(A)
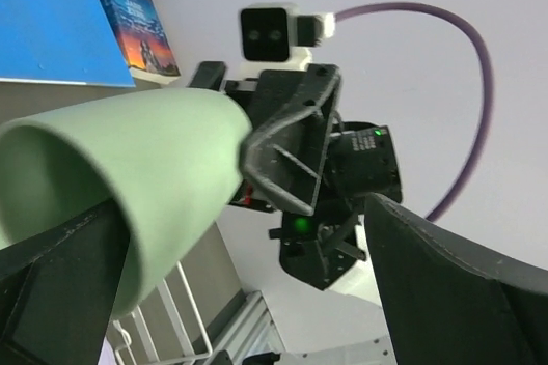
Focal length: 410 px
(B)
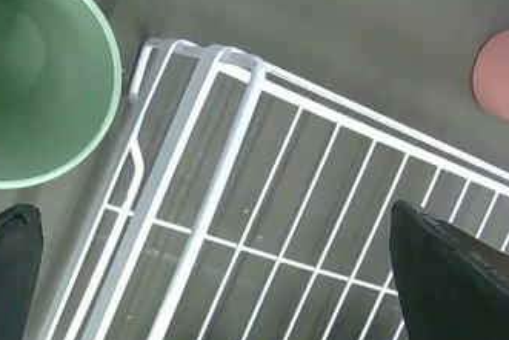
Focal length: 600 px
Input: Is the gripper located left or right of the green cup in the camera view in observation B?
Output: right
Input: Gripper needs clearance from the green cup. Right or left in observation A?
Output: right
